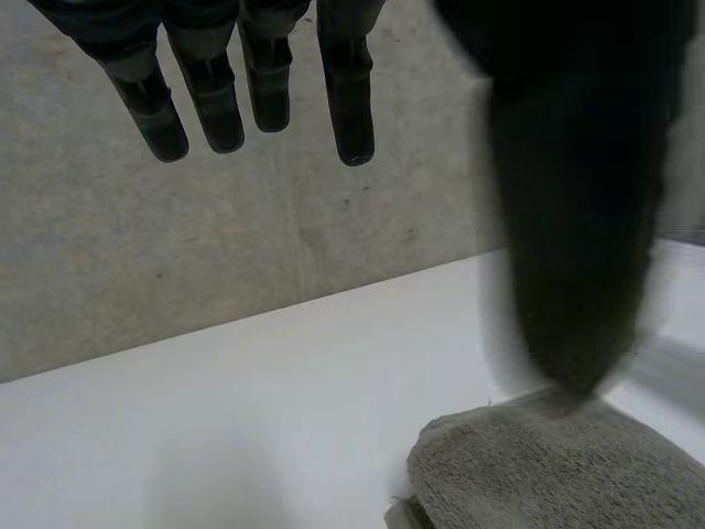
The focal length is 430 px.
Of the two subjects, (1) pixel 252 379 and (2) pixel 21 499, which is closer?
(2) pixel 21 499

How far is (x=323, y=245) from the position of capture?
721 mm

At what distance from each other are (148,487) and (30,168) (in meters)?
0.426

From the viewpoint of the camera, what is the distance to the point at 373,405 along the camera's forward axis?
1.516 ft

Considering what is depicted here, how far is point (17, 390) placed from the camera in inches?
22.25

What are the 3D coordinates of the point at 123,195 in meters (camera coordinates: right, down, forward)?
(-0.316, -0.100, 0.591)

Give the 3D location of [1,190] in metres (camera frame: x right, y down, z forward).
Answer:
(-0.442, -0.098, 0.538)

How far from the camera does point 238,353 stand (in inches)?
23.41

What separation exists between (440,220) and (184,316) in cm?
46.8

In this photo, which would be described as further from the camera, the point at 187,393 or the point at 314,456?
the point at 187,393

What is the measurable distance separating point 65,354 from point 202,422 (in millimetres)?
294

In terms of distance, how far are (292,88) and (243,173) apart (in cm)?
14.5

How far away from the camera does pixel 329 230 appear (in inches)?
28.30

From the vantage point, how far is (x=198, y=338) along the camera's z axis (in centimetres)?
64.8

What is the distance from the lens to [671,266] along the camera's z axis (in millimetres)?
660

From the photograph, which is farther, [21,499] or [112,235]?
[112,235]

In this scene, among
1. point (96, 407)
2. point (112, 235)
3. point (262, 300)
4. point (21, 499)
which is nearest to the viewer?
point (21, 499)

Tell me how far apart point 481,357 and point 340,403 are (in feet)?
0.602

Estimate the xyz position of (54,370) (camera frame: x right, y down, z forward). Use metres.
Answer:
(-0.423, 0.145, 0.606)

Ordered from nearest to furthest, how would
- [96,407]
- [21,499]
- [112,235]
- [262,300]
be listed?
1. [21,499]
2. [96,407]
3. [112,235]
4. [262,300]

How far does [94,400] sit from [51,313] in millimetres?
160

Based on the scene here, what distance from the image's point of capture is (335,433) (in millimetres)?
427

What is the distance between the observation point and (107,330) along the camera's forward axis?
0.625 metres
